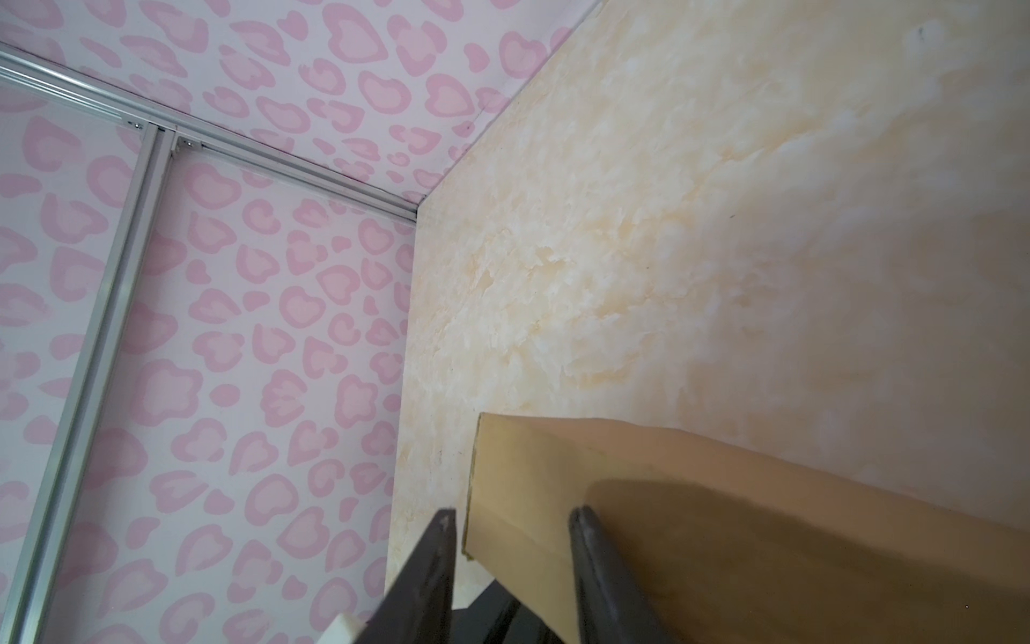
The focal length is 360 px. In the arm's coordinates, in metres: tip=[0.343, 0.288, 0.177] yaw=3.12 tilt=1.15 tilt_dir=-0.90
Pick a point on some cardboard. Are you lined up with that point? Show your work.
Cardboard: at (767, 551)
Going straight down, the gripper lands at: (770, 486)
Offset right in the image ≈ 0.050 m
Offset up in the image ≈ 0.001 m
Image right, in the arm's axes = (cos(yaw), sin(yaw)) = (cos(3.12), sin(3.12)) = (-1.000, 0.022)
Image up, in the arm's axes = (-sin(yaw), cos(yaw)) = (-0.022, -1.000)
Move = offset right × image right + offset up × image up = 0.050 × (-1.000, 0.022) + 0.001 × (-0.022, -1.000) = (-0.050, 0.000) m
Target = tip + move = (0.343, 0.288) + (-0.050, 0.000) = (0.293, 0.288) m
Distance to move = √((-0.050)² + 0.000²) = 0.050 m
Lined up (within 0.02 m)? 0.050 ≥ 0.02, so no
